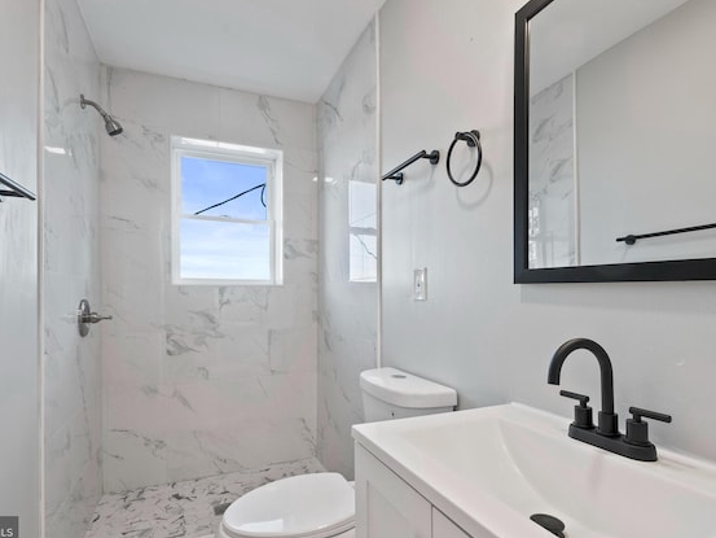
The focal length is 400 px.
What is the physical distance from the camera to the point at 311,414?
2.66 m

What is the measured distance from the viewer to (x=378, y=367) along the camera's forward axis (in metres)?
1.81

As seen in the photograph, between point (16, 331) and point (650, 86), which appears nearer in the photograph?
point (650, 86)

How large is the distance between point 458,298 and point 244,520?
0.96 metres

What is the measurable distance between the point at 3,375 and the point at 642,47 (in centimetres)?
174

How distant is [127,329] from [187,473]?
3.06 feet

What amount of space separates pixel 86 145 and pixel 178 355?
1.23m

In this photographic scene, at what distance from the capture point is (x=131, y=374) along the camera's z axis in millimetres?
2238

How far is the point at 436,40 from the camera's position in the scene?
4.64 ft

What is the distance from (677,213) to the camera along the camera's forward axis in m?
0.74

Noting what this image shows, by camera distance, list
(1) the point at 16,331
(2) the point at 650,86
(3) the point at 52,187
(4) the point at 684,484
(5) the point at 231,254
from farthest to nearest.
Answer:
(5) the point at 231,254 > (3) the point at 52,187 > (1) the point at 16,331 > (2) the point at 650,86 > (4) the point at 684,484

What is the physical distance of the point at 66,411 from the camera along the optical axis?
1.60m

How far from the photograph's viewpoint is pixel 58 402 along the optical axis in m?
1.51

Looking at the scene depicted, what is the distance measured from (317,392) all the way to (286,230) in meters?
1.10

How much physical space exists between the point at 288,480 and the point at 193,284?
54.1 inches

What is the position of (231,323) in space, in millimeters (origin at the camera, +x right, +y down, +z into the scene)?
(-799, 341, 2465)

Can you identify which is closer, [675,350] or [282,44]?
[675,350]

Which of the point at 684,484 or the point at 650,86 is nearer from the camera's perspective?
the point at 684,484

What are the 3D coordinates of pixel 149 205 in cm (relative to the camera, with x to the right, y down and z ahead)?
(-123, -37, 230)

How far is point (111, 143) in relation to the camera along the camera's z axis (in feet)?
7.25

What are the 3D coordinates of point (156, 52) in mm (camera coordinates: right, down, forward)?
(-1095, -1169, 2111)

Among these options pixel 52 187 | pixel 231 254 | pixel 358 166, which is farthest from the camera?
pixel 231 254

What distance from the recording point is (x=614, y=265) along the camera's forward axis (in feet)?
2.69
